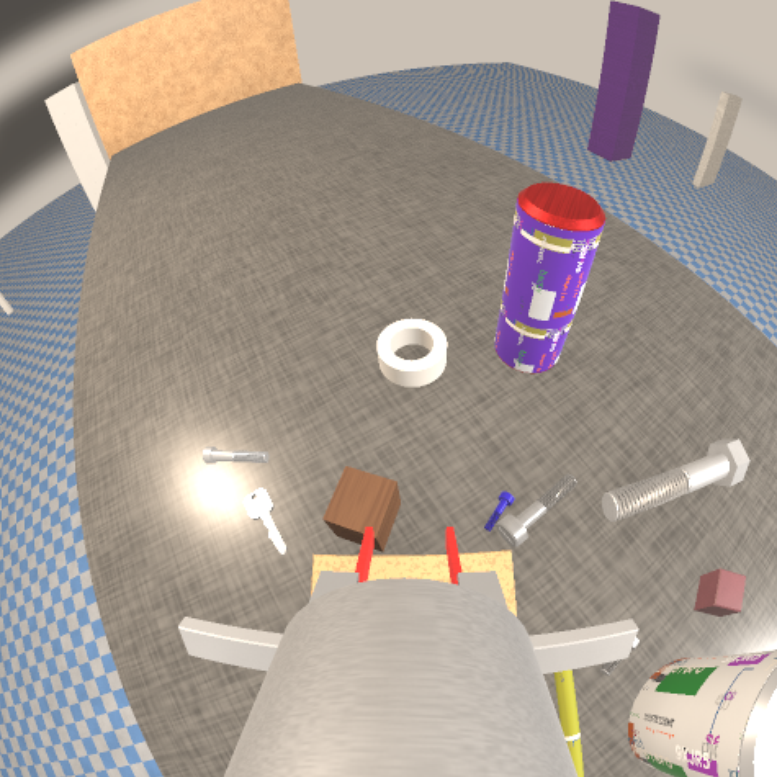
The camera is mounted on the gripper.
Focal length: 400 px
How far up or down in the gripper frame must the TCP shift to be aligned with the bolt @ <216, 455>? 0.2 inches up relative to the gripper axis.
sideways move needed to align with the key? 3.7 inches to the left.
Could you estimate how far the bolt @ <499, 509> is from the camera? 9.0 inches.
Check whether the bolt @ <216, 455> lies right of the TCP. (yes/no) No
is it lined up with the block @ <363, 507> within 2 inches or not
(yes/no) Yes
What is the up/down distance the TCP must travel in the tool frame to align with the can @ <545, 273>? I'd say 4.8 inches up.
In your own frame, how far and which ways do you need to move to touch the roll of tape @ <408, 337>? 0.1 inches to the left, 3.3 inches up and 6.2 inches forward to reach the roll of tape.
